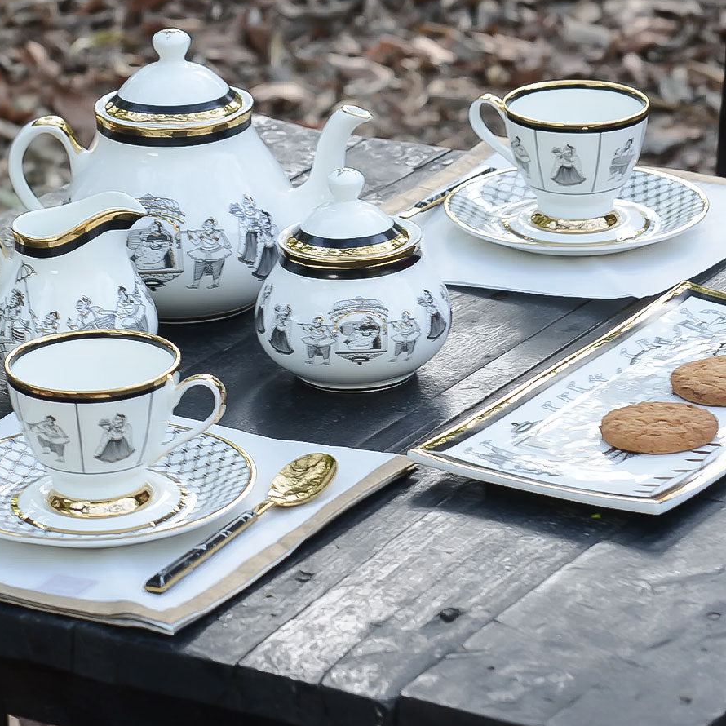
<question>Which is nearer in depth, the teacup @ column 101, row 413 or the teapot lid @ column 174, row 101?
(A) the teapot lid (B) the teacup</question>
<answer>B</answer>
<question>need distance the gold spoon @ column 278, row 495 to the teacup @ column 101, row 413
(A) 0.170 meters (B) 0.104 meters</question>
<answer>B</answer>
<question>Which one is more distant from the lens: the sugar bowl or the spot at column 671, row 640?
(A) the sugar bowl (B) the spot at column 671, row 640</question>
<answer>A</answer>
